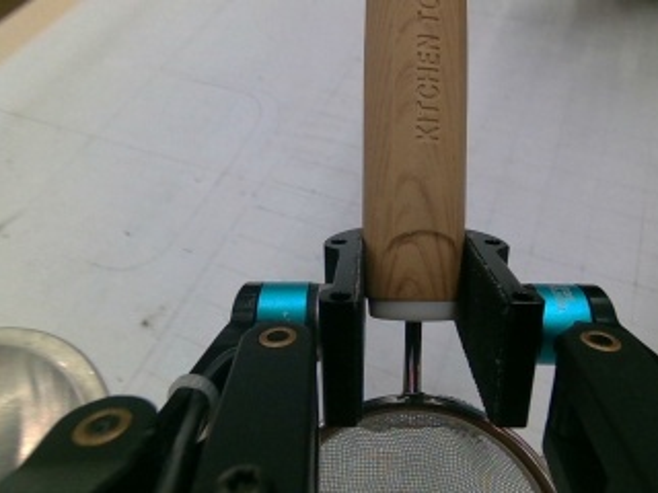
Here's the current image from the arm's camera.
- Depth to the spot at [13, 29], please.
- 38.8 centimetres
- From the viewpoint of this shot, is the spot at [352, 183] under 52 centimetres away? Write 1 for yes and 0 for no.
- 1
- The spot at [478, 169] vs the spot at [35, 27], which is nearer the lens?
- The spot at [478, 169]
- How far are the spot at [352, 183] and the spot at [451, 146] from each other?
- 16.8 centimetres
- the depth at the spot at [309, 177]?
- 25.5 centimetres
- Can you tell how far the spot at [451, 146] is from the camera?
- 8.1 centimetres
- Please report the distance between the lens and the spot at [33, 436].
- 19.2 centimetres
